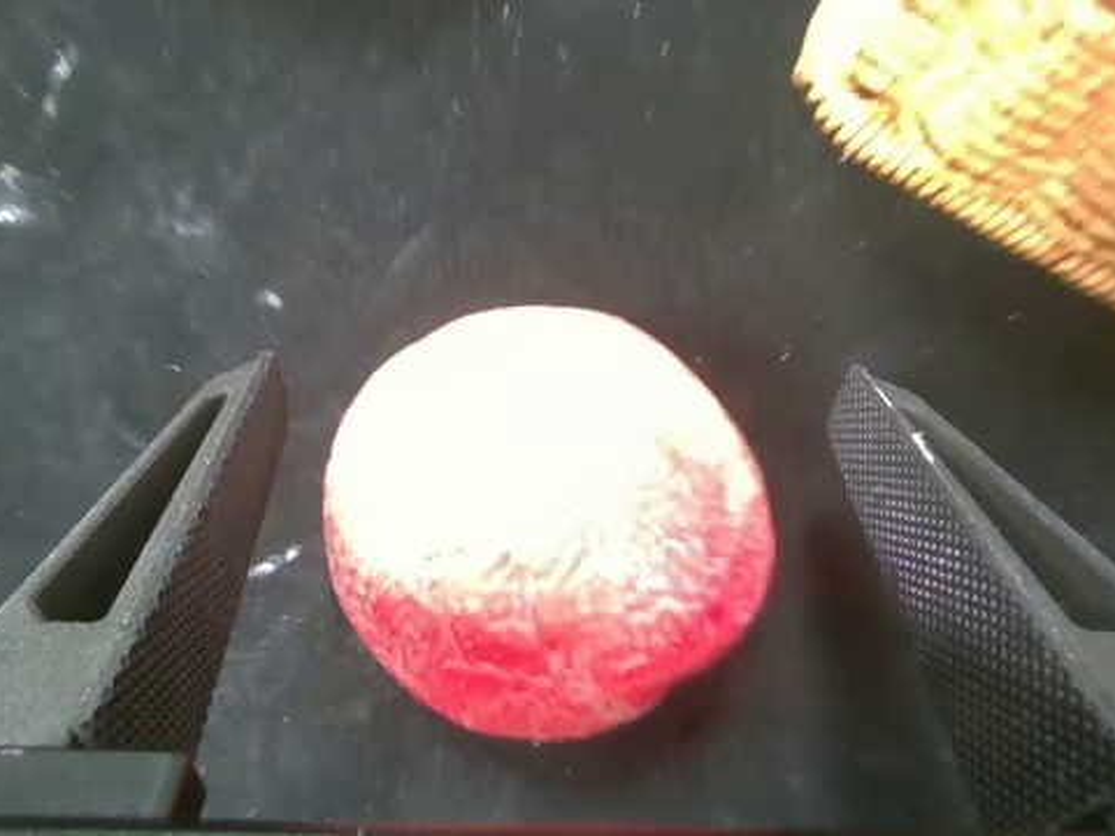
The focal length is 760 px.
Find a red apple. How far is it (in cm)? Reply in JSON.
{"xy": [549, 537], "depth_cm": 9.1}
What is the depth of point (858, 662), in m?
0.150
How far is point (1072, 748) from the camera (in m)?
0.072
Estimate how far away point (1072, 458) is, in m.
0.153
